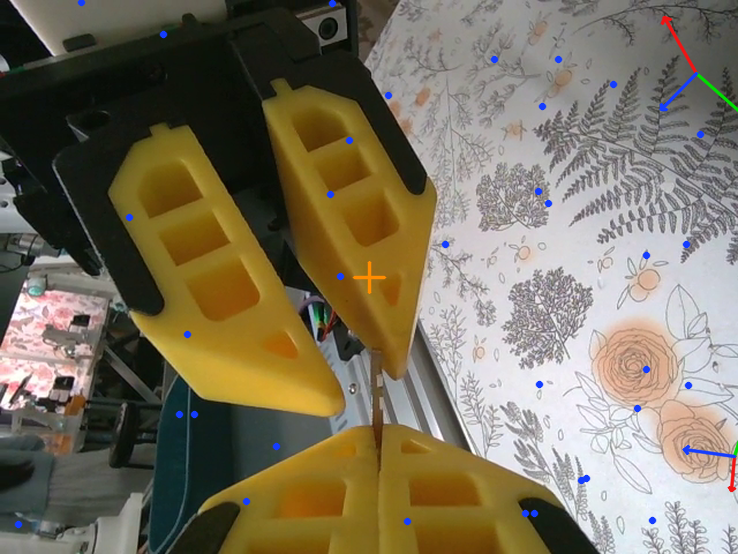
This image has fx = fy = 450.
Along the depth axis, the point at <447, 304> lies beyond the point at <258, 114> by 23.6 centimetres.
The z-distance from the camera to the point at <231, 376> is 8.5 centimetres.
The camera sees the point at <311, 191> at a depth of 9.3 centimetres.
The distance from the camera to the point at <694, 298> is 20.4 centimetres.
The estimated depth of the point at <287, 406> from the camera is 9.0 centimetres.
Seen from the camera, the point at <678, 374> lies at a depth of 20.2 centimetres.
